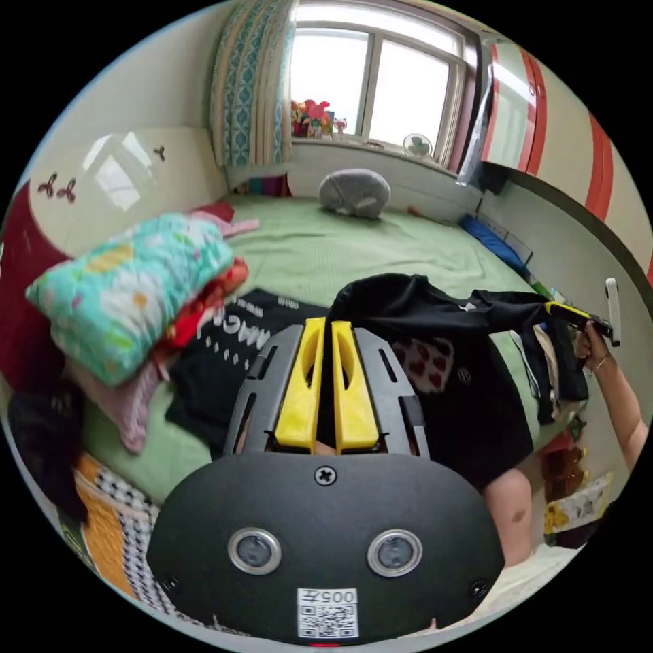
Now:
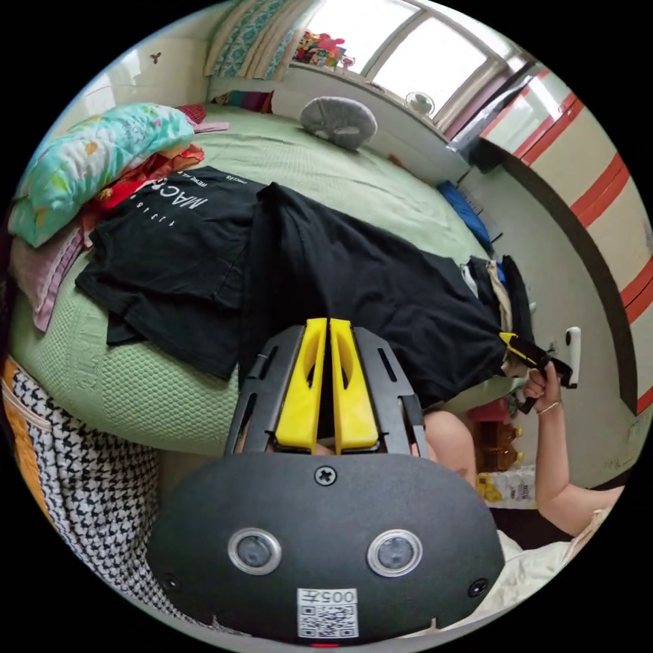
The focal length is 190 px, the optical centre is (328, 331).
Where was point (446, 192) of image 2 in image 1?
[469, 227]
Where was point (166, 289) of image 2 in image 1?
hidden
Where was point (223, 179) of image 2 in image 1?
[276, 304]
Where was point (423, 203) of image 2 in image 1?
[453, 255]
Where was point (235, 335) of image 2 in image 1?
hidden
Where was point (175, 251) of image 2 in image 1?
hidden
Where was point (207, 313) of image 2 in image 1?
hidden
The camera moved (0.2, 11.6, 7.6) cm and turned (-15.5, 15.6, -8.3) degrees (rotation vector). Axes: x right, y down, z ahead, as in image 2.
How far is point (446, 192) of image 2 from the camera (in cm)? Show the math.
In image 1: (469, 227)
Lens distortion: too large to triangulate
Depth ≈ 118.1 cm
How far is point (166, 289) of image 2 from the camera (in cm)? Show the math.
In image 1: hidden, so can't triangulate
Depth ≈ 18.8 cm
